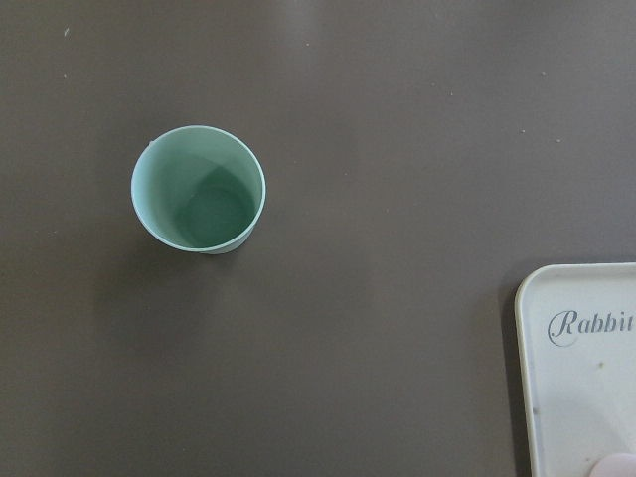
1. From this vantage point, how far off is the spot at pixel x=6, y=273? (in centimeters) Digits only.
32.9
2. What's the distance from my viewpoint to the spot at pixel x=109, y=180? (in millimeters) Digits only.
348
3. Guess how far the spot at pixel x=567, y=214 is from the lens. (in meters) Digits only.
0.379
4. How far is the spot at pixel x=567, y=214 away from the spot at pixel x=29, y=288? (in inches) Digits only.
16.4
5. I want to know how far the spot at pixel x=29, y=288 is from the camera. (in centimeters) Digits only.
32.9
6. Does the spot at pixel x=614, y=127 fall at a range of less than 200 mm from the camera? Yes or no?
No
